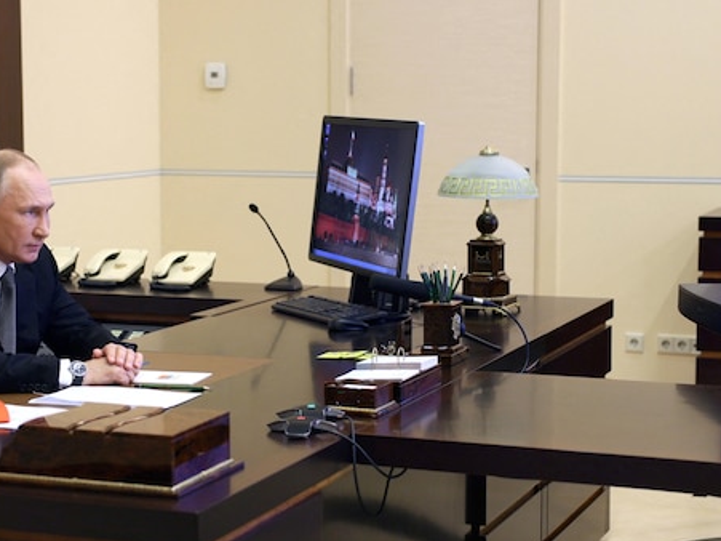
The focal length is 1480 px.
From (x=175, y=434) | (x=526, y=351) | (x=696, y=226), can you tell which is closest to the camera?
(x=175, y=434)

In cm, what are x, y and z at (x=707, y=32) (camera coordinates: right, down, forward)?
(142, -98, 611)

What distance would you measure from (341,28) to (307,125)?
47 centimetres

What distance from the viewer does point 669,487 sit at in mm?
2386

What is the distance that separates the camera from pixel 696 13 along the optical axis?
6113 millimetres

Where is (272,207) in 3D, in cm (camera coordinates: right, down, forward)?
(-41, -29, 685)

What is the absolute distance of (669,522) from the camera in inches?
188

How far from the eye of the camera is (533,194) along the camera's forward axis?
4098 mm

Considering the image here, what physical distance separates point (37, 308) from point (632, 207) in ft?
11.2

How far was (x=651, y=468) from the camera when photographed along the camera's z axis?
239cm

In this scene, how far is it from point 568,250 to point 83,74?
2.22m

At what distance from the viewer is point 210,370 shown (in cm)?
314

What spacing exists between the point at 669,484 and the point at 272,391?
2.81 ft

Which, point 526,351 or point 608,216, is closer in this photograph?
point 526,351

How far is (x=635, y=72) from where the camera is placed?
6.22 metres

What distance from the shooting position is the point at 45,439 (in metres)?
2.16

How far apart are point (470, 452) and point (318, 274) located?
437 centimetres

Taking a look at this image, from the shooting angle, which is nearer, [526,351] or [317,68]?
[526,351]

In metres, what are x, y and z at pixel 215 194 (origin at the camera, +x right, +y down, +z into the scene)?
(-0.68, -0.36, 6.93)

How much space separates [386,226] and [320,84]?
3049 mm

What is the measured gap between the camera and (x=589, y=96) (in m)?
6.30

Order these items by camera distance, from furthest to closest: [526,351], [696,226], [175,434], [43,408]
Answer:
[696,226], [526,351], [43,408], [175,434]

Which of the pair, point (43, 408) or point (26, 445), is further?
point (43, 408)
